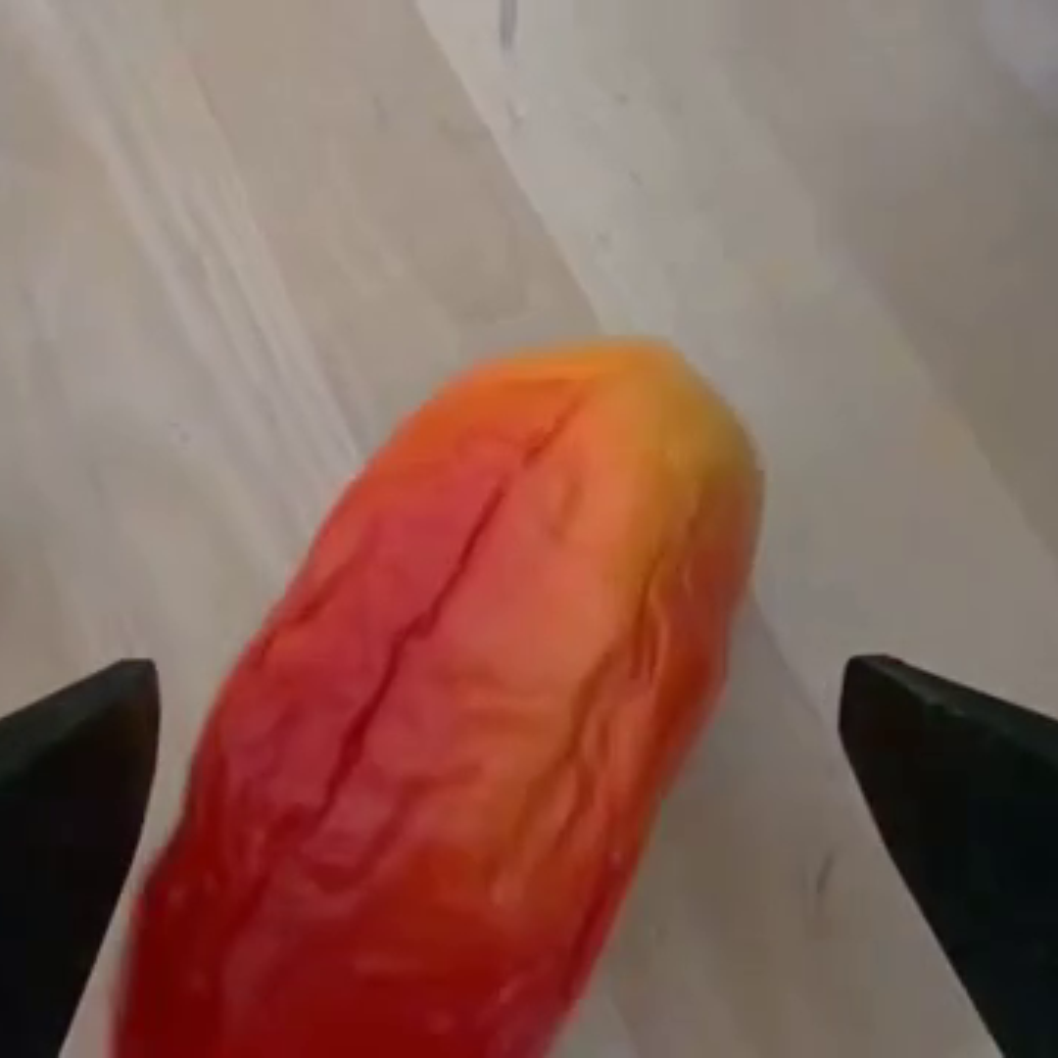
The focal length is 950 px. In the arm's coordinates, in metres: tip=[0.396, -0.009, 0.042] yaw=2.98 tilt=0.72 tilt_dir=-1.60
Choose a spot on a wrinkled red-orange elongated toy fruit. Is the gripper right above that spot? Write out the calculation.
Wrinkled red-orange elongated toy fruit: pixel (471, 692)
Spot straight below the gripper: (498, 696)
Gap right in the image ≈ -0.003 m
Gap up in the image ≈ -0.001 m
Image right, in the arm's axes = (cos(yaw), sin(yaw)) = (cos(2.98), sin(2.98)) = (-0.987, 0.161)
Image up, in the arm's axes = (-sin(yaw), cos(yaw)) = (-0.161, -0.987)
Move = gap right · image right + gap up · image up = -0.003 · (-0.987, 0.161) + (-0.001) · (-0.161, -0.987) = (0.003, 0.001) m
Goal = tip + move = (0.396, -0.009) + (0.003, 0.001) = (0.399, -0.008) m
Length of the move = √(0.003² + 0.001²) = 0.003 m
Lined up (within 0.02 m)? 0.003 < 0.02, so yes
